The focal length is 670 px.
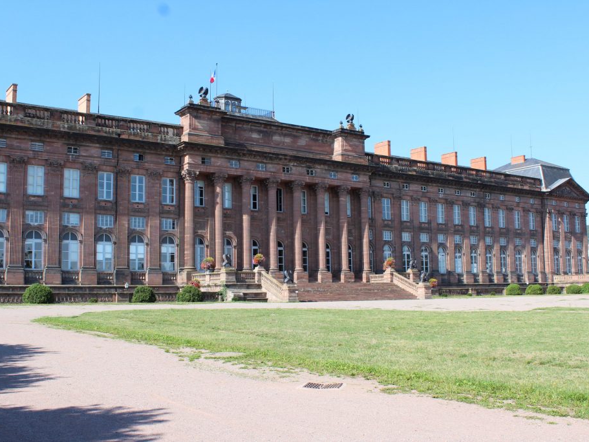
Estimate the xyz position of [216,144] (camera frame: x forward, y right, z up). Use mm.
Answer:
(49476, -5722, 5627)

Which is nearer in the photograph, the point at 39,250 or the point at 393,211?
the point at 39,250

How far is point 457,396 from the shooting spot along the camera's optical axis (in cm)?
985

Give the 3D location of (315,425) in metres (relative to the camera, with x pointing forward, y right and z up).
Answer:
(8.25, 0.26, -2.51)

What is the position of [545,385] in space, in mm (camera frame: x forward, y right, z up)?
(10399, 3869, -2533)

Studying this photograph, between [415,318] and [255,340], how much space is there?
30.6 feet

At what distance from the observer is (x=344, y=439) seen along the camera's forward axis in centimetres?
764

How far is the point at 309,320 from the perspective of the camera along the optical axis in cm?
2316

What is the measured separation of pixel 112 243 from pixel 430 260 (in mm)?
30726

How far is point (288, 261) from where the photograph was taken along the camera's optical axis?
53779mm

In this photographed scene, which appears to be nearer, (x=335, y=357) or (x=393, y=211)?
(x=335, y=357)

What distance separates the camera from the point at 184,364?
1289cm

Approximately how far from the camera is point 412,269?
55.7 meters

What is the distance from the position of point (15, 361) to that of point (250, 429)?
22.7 feet

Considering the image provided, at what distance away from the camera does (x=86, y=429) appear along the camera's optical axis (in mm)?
7929

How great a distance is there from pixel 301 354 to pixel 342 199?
42.6 metres

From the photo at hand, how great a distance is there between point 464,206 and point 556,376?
188 ft

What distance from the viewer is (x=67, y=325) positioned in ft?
66.2

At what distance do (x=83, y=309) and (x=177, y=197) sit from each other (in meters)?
20.4

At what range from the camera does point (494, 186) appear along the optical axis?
6896cm

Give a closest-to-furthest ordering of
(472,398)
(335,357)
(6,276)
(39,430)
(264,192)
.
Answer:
(39,430) → (472,398) → (335,357) → (6,276) → (264,192)

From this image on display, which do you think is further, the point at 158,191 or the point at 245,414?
the point at 158,191

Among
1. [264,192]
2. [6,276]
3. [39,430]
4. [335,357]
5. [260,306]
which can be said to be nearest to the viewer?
[39,430]
